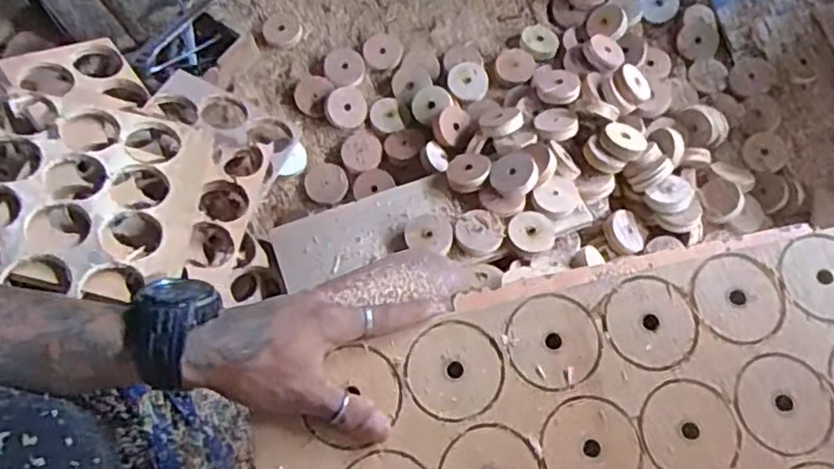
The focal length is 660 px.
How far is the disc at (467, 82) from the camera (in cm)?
103.3
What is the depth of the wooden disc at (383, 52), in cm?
107.7
